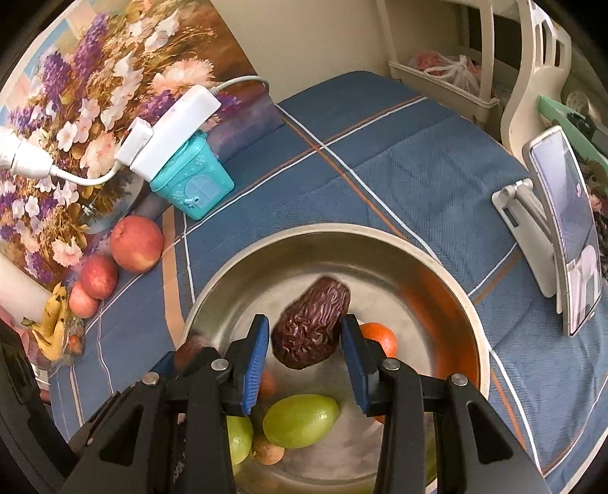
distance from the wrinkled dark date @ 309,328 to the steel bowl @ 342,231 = 8.0cm
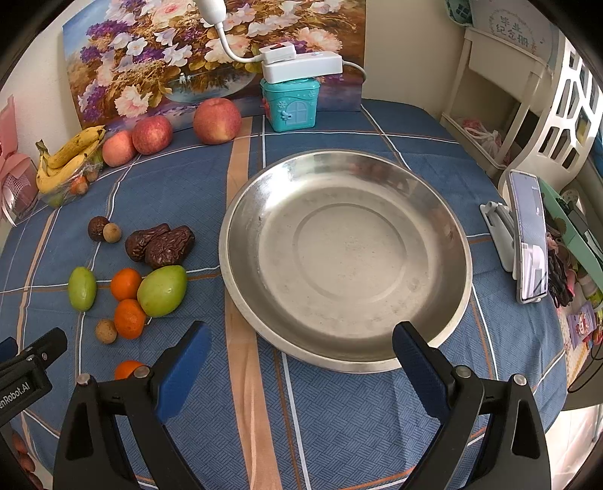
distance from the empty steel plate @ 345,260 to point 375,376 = 10.9cm
